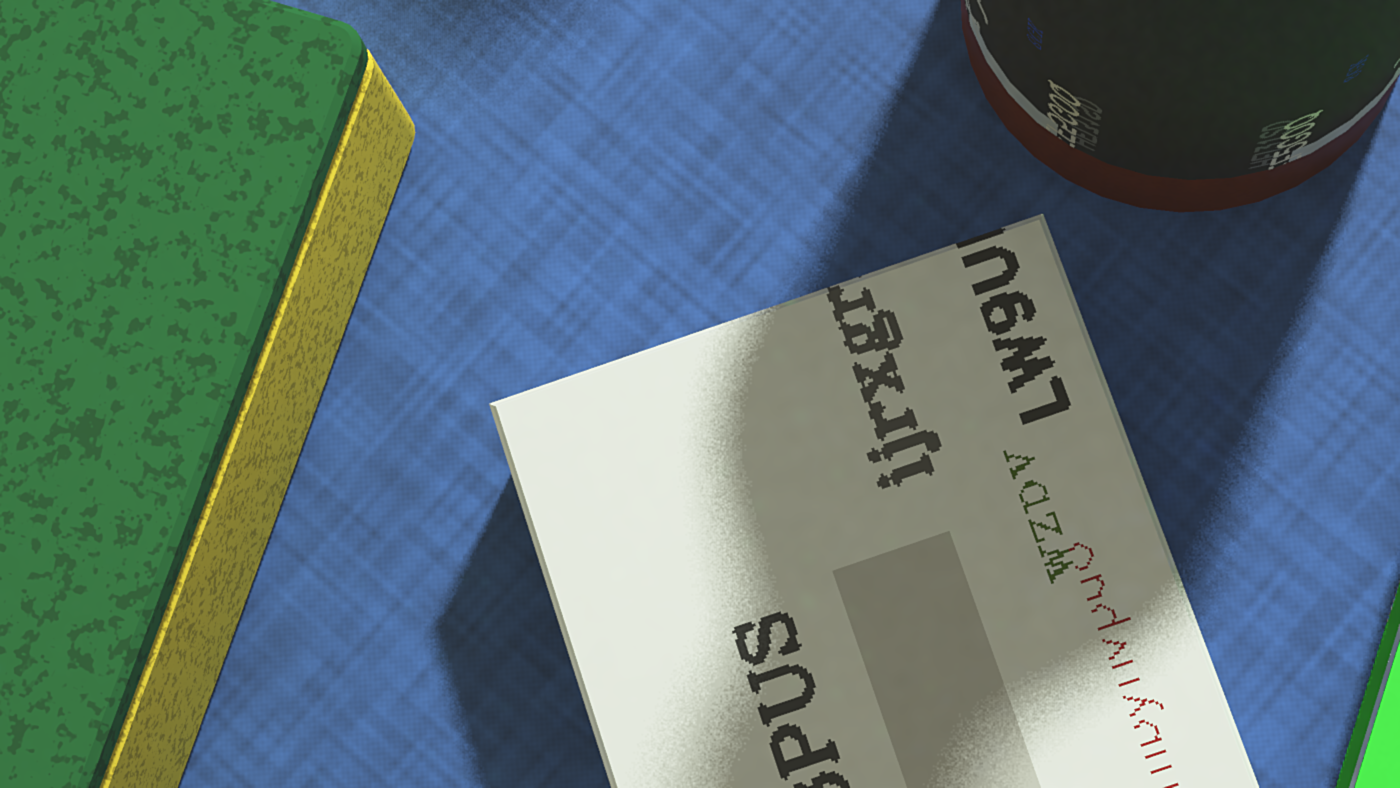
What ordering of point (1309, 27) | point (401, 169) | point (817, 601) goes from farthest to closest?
point (401, 169) > point (817, 601) > point (1309, 27)

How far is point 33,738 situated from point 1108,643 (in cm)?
12.7

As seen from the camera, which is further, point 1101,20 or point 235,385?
point 235,385

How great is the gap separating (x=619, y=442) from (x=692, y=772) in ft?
0.134

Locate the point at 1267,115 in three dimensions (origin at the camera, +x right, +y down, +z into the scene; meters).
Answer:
(0.067, -0.033, 0.319)

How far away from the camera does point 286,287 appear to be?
33.5 centimetres

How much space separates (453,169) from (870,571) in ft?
0.287

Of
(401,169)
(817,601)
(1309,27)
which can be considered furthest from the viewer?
(401,169)

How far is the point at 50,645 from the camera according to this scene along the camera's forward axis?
0.320 m

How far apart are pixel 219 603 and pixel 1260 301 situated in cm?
14.0

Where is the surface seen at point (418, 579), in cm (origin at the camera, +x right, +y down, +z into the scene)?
(-3.7, 2.4, 35.6)

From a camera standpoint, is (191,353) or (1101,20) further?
(191,353)

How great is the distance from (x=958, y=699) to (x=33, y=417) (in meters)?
0.116

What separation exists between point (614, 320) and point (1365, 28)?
0.110 m

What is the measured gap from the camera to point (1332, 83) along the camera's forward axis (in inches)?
12.36

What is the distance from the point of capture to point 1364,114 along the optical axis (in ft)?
1.122

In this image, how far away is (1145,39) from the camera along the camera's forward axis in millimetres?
297

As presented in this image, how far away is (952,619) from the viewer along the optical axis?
0.320 meters

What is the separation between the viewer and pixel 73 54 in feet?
1.103

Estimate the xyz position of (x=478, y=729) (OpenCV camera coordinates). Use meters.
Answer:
(-0.029, 0.043, 0.351)

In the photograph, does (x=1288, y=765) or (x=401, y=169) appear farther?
(x=401, y=169)

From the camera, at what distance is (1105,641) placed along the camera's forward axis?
31.7 centimetres

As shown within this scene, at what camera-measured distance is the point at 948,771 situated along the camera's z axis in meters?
0.316
